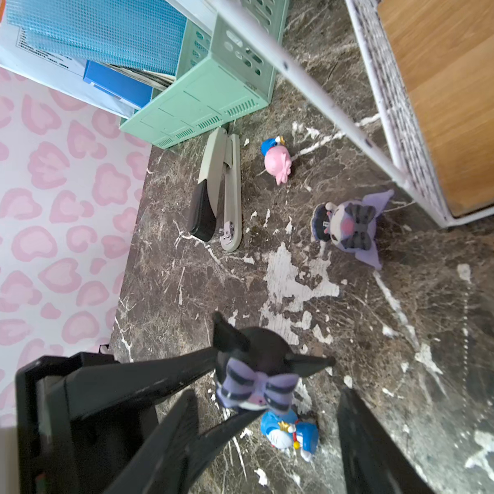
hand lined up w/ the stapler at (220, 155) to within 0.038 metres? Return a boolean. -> false
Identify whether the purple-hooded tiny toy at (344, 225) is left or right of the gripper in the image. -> right
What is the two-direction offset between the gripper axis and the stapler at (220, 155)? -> 6.1 centimetres to the left / 2.9 centimetres up
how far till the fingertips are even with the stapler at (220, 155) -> approximately 30.2 centimetres
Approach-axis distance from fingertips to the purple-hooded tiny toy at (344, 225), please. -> approximately 12.6 centimetres
